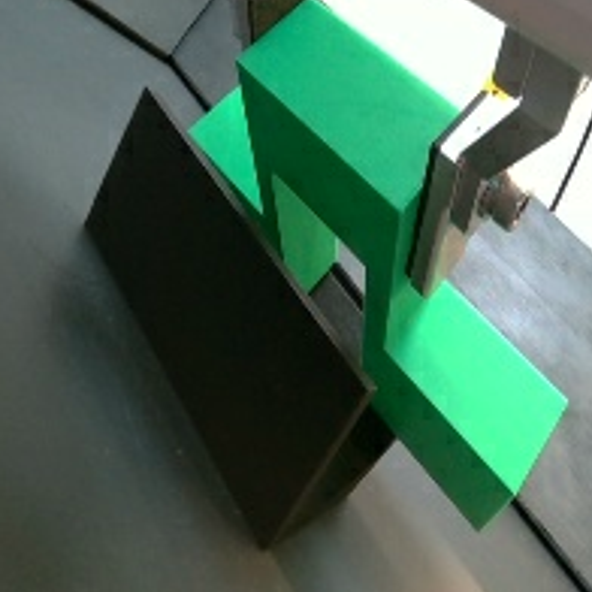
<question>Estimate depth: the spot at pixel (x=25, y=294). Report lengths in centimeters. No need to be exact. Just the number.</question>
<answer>14</answer>
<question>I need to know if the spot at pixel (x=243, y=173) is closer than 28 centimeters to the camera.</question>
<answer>yes</answer>
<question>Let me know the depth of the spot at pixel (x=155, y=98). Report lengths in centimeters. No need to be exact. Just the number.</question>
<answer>17</answer>
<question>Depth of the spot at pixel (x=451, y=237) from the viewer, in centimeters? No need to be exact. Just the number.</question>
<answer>12</answer>
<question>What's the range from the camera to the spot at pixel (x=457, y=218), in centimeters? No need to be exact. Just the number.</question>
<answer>11</answer>
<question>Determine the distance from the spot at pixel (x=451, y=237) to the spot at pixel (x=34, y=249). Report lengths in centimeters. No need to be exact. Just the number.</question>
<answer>13</answer>
